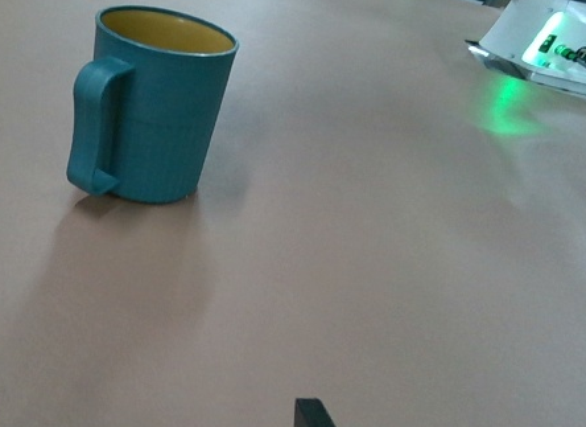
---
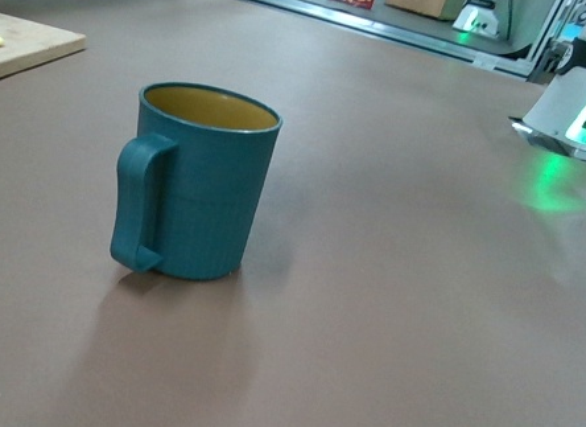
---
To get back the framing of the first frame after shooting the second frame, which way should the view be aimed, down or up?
Down
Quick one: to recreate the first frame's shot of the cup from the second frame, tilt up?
No
